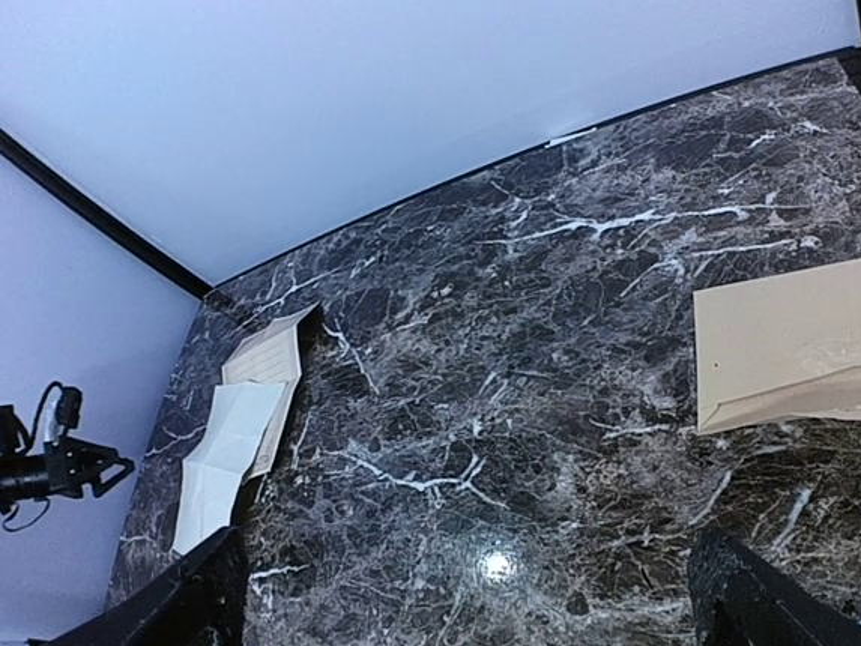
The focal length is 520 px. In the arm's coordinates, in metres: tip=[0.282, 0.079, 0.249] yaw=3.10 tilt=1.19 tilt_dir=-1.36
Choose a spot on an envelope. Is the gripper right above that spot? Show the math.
Envelope: at (857, 338)
Going straight down, the gripper lands at: (686, 602)
Error right in the picture ≈ 0.150 m
Error up in the picture ≈ 0.131 m
Picture right, in the arm's axes = (cos(yaw), sin(yaw)) = (cos(3.10), sin(3.10)) = (-0.999, 0.042)
Picture up, in the arm's axes = (-sin(yaw), cos(yaw)) = (-0.042, -0.999)
Move = error right × picture right + error up × picture up = 0.150 × (-0.999, 0.042) + 0.131 × (-0.042, -0.999) = (-0.155, -0.125) m
New position = tip + move = (0.282, 0.079) + (-0.155, -0.125) = (0.127, -0.046) m
Distance to move = √((-0.155)² + (-0.125)²) = 0.199 m
Lined up (within 0.02 m)? 0.199 ≥ 0.02, so no
